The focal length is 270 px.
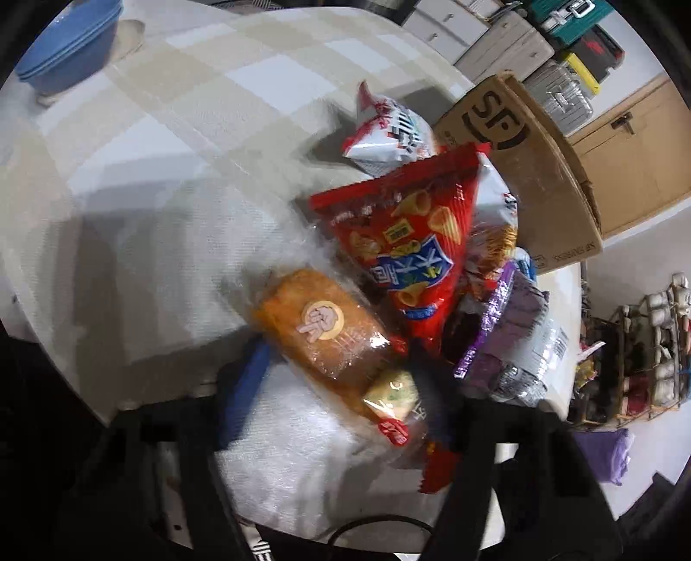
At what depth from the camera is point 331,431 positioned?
5.44 inches

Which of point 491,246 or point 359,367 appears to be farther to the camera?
point 491,246

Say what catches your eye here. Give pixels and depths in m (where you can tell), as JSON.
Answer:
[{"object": "red corn-snack bag", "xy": [410, 242], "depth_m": 0.126}, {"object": "clear-wrapped orange bread packet", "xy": [320, 337]}]

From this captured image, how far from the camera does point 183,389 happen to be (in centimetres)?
11.4

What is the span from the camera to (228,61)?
201 mm

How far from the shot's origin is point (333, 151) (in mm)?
205

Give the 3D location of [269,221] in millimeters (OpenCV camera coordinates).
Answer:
(-46, -33, 166)

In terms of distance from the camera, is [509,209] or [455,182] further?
[509,209]

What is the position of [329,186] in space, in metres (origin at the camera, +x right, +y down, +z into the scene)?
(-0.008, -0.063, 0.191)

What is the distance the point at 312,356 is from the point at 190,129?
0.185 meters

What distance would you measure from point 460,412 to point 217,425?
0.075 m

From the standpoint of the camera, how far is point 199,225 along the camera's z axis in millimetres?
145

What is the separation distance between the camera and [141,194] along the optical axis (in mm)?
132

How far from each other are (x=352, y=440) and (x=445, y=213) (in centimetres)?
14.0

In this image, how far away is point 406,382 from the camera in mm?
135

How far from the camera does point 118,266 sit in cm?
11.6

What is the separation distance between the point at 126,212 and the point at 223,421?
5.62 inches
